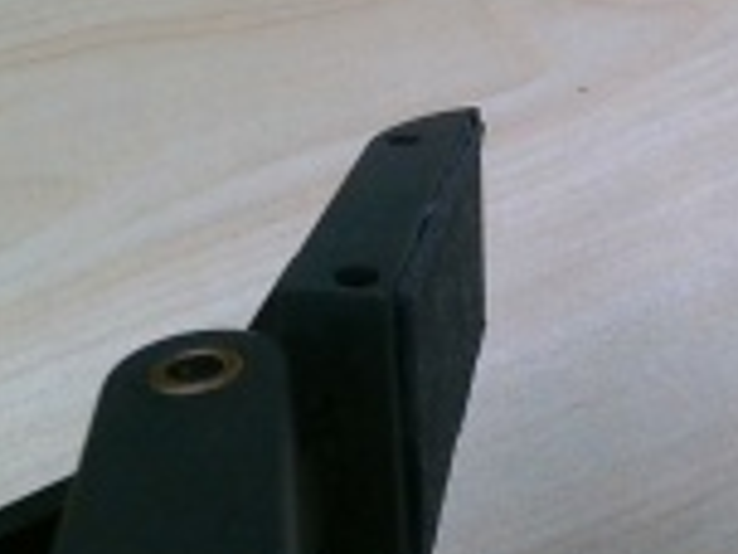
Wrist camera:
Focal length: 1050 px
The distance between the lens and pixel (31, 211) is 7.0 in.
From the camera's viewpoint, the farther of pixel (201, 191) and pixel (696, 298) is pixel (201, 191).
The range from the camera to pixel (133, 7) is 7.7 in.
